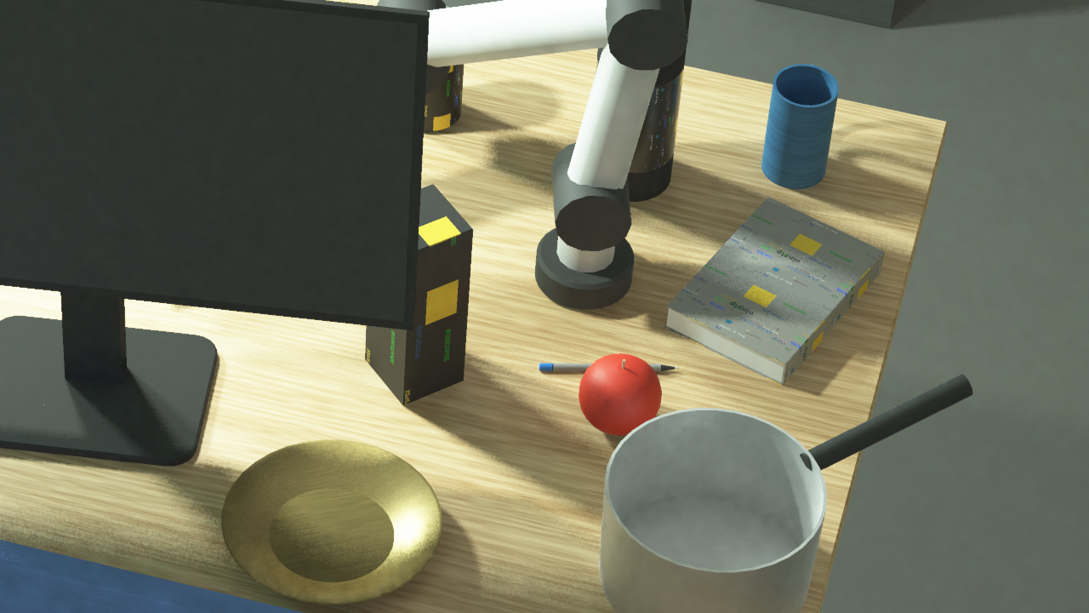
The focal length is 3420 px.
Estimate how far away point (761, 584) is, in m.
3.018
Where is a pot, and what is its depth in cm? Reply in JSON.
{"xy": [726, 507], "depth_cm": 319.9}
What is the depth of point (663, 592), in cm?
303.1
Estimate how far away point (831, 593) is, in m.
4.335
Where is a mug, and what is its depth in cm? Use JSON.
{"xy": [800, 126], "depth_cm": 346.9}
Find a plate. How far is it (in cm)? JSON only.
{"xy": [332, 522], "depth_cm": 315.6}
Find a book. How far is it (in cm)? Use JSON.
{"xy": [774, 290], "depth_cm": 337.7}
